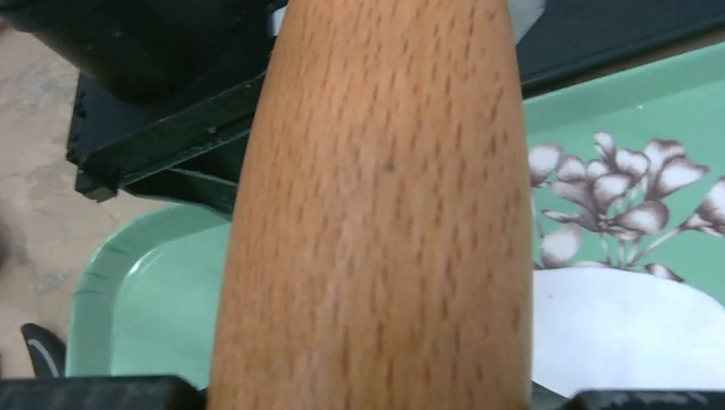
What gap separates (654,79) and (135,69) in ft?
0.77

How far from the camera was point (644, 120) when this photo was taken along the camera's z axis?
23.5 cm

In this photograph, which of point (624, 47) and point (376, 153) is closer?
point (376, 153)

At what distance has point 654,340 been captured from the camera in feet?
0.62

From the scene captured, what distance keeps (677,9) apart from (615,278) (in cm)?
16.4

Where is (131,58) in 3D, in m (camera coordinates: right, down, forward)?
(-0.065, -0.041, 0.139)

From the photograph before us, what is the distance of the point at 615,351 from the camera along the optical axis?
18.9cm

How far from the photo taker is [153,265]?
255 mm

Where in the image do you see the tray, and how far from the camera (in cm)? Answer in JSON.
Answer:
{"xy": [109, 291], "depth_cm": 24.8}

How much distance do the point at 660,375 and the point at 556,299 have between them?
0.163 ft

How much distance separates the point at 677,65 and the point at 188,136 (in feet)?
0.77

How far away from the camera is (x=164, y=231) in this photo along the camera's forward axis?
25.7 centimetres

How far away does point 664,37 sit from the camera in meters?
0.24

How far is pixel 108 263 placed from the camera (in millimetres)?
249

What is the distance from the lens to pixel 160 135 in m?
0.15

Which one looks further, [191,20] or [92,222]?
[92,222]

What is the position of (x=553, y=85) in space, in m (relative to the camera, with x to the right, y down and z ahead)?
(0.100, -0.063, 0.247)

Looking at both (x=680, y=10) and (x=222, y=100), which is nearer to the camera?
(x=222, y=100)
